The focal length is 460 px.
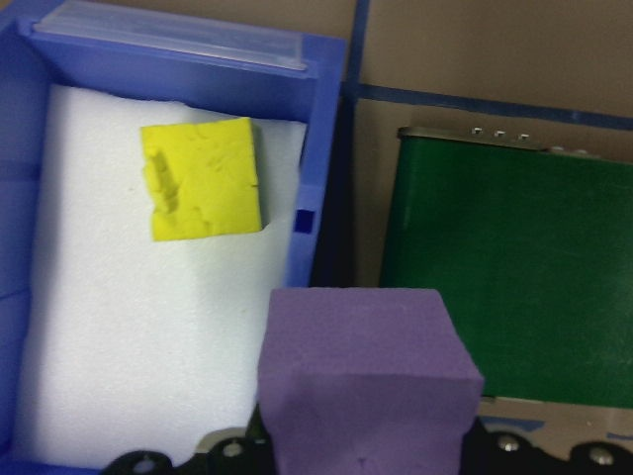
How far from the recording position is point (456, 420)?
0.11m

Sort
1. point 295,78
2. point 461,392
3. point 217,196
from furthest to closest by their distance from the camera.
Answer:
point 295,78
point 217,196
point 461,392

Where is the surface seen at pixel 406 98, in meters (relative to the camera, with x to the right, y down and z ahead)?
(0.062, -0.100, 0.330)

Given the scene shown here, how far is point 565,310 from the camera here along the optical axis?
27.3cm

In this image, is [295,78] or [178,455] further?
[178,455]

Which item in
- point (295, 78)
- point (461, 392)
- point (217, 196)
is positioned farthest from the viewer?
point (295, 78)

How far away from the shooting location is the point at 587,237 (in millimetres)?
270

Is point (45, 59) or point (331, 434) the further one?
point (45, 59)

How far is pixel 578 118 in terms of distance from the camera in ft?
1.09

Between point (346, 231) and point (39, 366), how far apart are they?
0.23 meters

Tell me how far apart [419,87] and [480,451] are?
27.5 centimetres

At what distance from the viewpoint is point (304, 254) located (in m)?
0.20

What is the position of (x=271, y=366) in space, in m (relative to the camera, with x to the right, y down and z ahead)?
(-0.012, 0.031, 0.111)

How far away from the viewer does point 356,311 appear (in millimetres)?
133

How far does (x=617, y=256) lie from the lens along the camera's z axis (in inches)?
10.66

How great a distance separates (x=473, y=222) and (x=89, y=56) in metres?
0.25

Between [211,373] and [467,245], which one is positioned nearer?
[467,245]

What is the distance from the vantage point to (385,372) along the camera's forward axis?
10.8 centimetres

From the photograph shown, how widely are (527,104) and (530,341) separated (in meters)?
0.17

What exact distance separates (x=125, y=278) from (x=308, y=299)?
21.4 cm

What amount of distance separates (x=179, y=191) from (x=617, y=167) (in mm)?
249

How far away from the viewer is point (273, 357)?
0.11 metres

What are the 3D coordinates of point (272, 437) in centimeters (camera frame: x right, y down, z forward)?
(-1.2, 5.1, 11.6)
